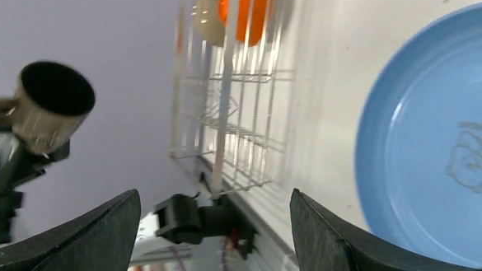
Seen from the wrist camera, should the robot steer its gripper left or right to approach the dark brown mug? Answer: left
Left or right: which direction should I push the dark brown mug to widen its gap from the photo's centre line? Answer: left
